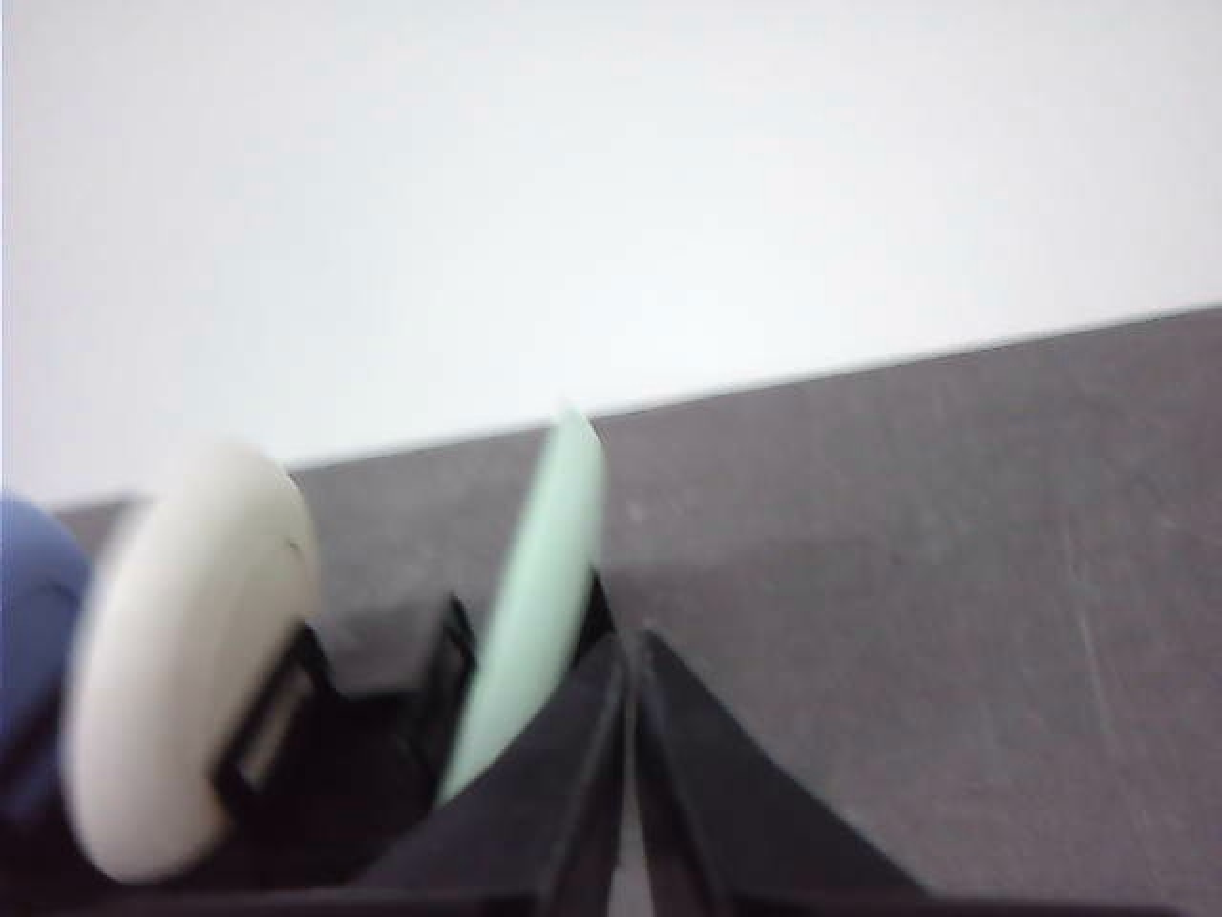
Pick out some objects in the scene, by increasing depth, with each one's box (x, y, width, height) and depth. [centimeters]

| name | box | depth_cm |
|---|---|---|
| light green plate | [439, 411, 166, 391] | 30.9 |
| white plate | [63, 445, 258, 438] | 35.9 |

